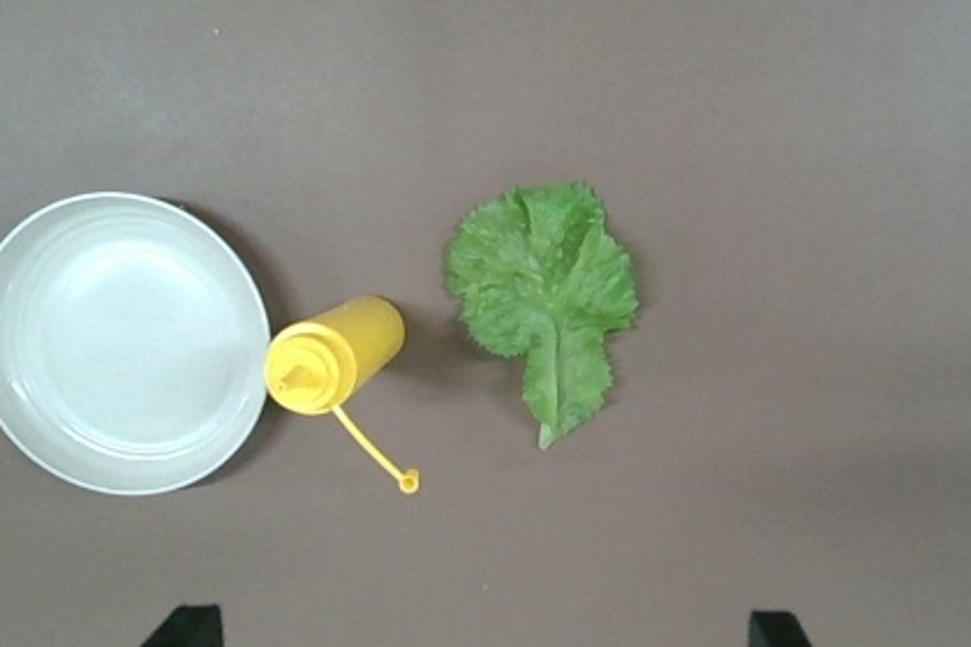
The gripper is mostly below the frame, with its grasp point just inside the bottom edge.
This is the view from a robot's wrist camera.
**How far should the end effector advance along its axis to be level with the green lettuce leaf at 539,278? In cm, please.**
~40.9 cm

